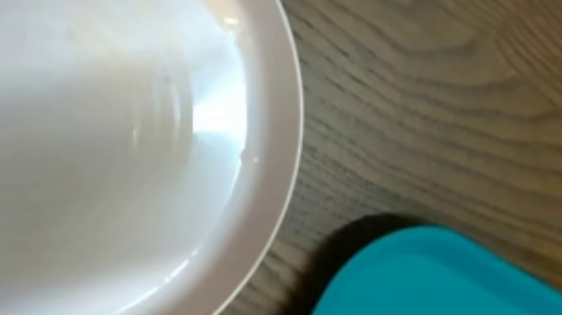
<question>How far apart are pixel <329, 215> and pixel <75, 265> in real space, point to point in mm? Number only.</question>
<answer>103</answer>
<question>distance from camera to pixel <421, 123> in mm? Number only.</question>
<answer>269</answer>
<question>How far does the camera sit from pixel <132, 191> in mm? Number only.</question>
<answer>230</answer>
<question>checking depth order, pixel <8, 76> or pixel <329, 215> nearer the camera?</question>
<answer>pixel <8, 76></answer>
